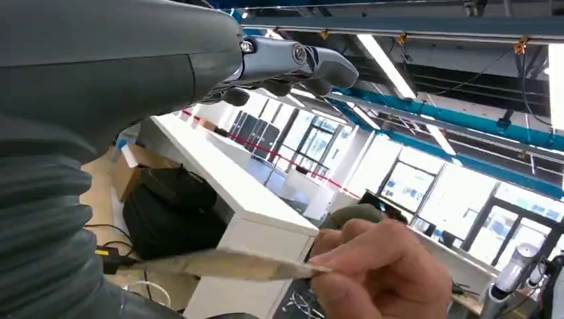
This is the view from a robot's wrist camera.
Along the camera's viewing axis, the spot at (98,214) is 28.1 in out.
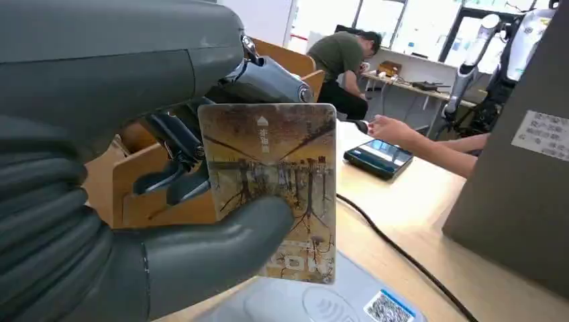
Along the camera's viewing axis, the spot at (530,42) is 56.1 in out.
